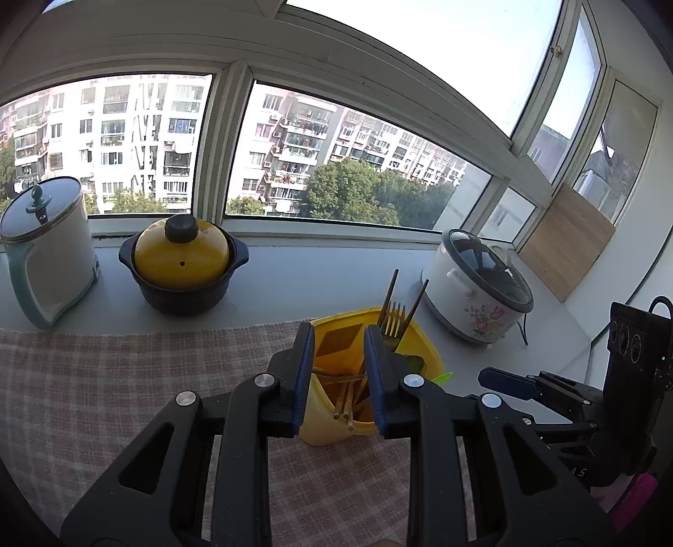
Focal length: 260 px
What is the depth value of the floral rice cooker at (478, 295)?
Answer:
436mm
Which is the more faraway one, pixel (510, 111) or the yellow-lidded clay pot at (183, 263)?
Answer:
pixel (510, 111)
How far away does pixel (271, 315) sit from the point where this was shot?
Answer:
398mm
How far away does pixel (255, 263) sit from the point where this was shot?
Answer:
475mm
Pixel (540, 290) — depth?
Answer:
1027mm
